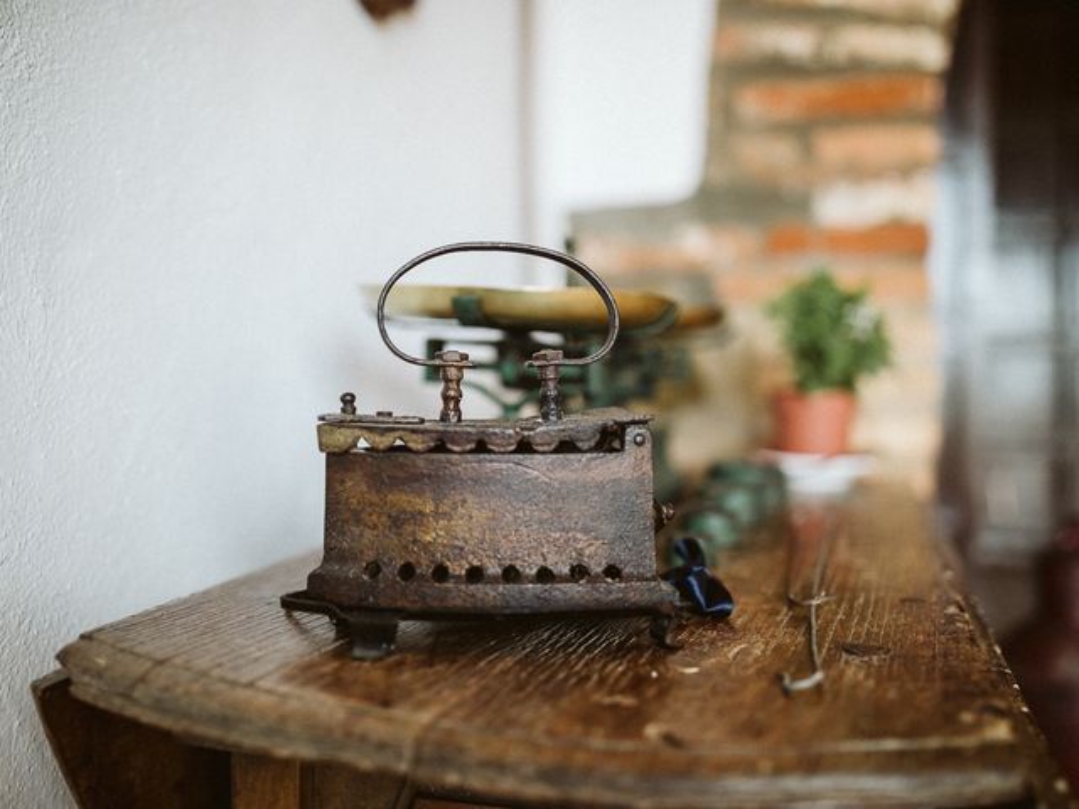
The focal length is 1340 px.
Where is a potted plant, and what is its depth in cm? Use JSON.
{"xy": [825, 361], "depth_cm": 134.8}
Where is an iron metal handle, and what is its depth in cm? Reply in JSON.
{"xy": [504, 248], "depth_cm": 77.0}
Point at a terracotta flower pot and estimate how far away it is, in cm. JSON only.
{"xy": [813, 422], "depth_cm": 134.8}
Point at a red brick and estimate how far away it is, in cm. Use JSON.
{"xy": [837, 98], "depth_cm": 146.5}
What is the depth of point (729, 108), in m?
1.495
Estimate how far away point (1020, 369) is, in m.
1.578
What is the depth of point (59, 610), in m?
0.802
